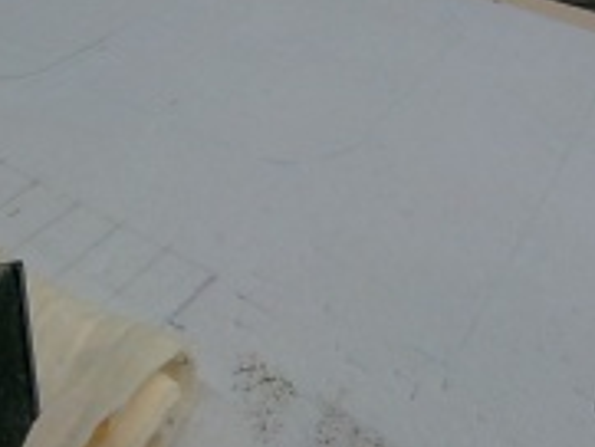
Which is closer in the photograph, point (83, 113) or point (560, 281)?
point (560, 281)

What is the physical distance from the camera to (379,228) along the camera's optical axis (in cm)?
25.2

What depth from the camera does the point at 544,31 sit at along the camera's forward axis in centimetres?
38.3

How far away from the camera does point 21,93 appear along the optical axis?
0.295 meters

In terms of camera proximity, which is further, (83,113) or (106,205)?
(83,113)

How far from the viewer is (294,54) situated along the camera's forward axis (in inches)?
13.38

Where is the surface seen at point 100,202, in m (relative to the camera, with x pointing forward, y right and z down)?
(0.247, -0.069, -0.007)

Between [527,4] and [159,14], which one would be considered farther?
[527,4]

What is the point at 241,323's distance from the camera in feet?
0.696

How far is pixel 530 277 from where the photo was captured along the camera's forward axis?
241 mm

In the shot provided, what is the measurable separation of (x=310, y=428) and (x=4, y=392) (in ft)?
0.362

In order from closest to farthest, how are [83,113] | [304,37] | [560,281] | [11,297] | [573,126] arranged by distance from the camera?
1. [11,297]
2. [560,281]
3. [83,113]
4. [573,126]
5. [304,37]

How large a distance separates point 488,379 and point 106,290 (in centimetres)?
11.6

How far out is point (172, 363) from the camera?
0.599 feet

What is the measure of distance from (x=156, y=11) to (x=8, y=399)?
0.984 feet

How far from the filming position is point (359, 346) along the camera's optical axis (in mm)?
211

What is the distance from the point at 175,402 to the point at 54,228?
0.084 meters

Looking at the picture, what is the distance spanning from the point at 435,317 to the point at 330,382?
4.4cm

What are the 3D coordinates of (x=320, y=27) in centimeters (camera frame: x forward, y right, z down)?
(36.3, 1.1, -9.6)

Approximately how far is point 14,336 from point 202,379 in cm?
10.4

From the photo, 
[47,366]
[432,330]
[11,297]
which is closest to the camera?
[11,297]

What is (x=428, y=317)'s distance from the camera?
22.2cm

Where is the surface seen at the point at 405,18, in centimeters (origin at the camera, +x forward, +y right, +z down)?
(38.0, 5.5, -10.5)
